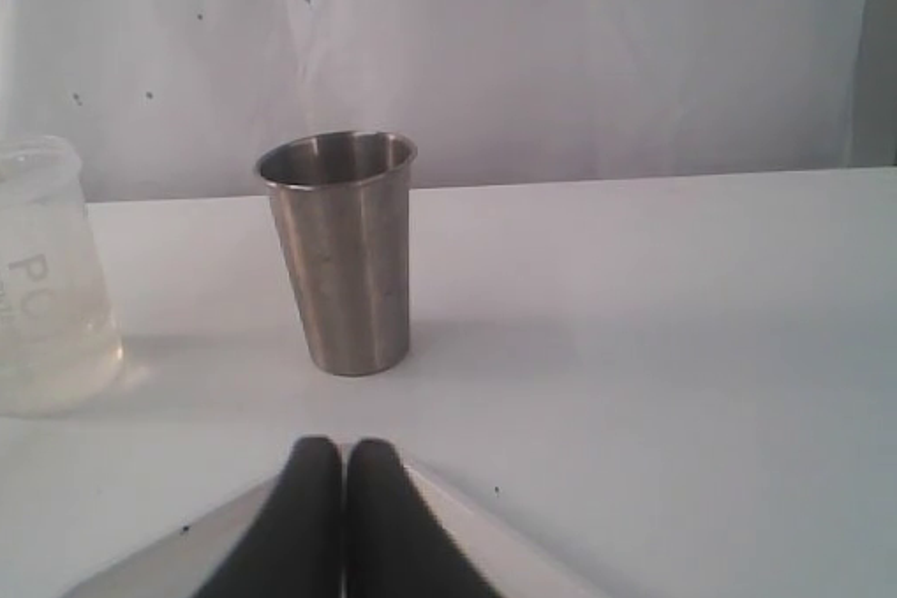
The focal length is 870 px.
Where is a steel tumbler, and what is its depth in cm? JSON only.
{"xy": [339, 254], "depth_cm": 45.6}
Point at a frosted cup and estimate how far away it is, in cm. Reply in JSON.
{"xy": [16, 279], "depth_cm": 47.0}
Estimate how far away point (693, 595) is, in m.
0.333
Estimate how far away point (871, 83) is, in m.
0.687
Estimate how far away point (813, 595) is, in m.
0.325
